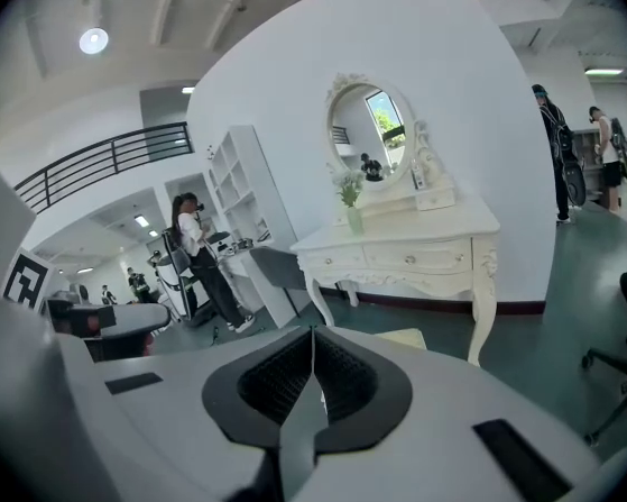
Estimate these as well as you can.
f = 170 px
- If I'm looking through this camera, how far away is the spot at (267, 230)? (Unit: cm) Format: JSON
- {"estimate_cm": 173.3}
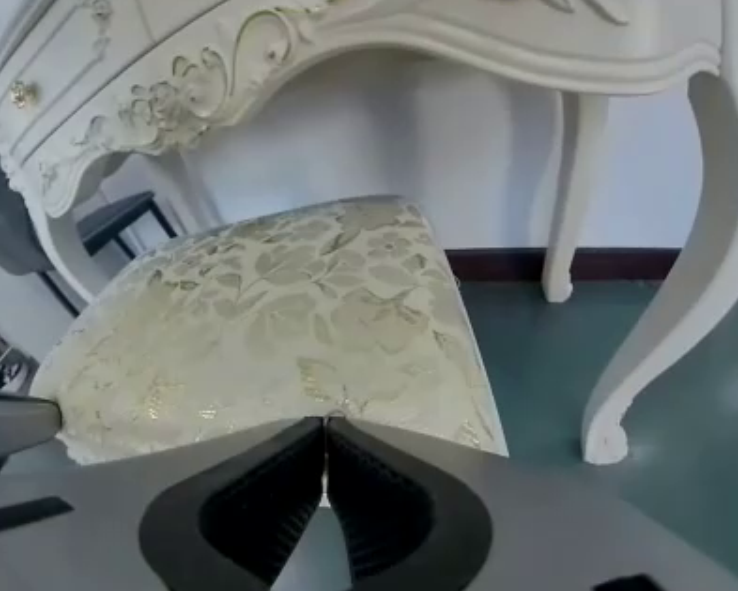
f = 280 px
- If I'm looking through this camera, how far away is the spot at (387, 151)? (Unit: cm) Format: JSON
- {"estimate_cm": 57.5}
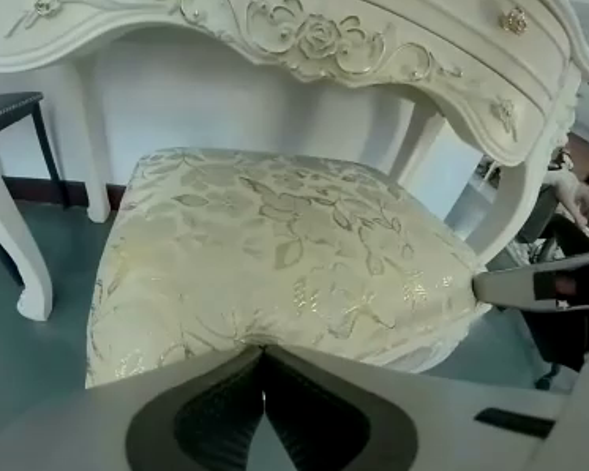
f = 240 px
- If I'm looking through this camera, how far away is the spot at (199, 408)? (Unit: cm) Format: JSON
- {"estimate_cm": 5.9}
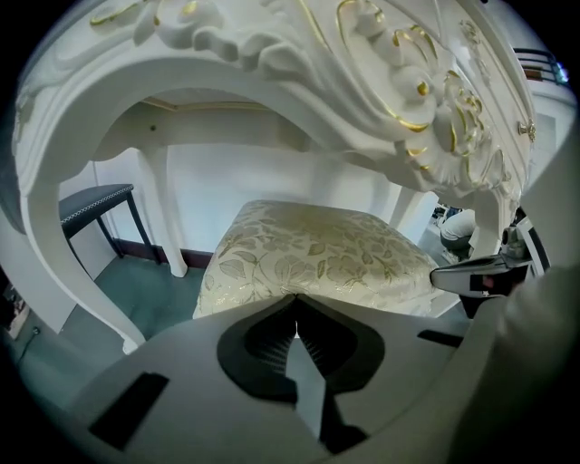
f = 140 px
- If I'm looking through this camera, how far away is the spot at (212, 223)? (Unit: cm) Format: JSON
- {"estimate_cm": 48.8}
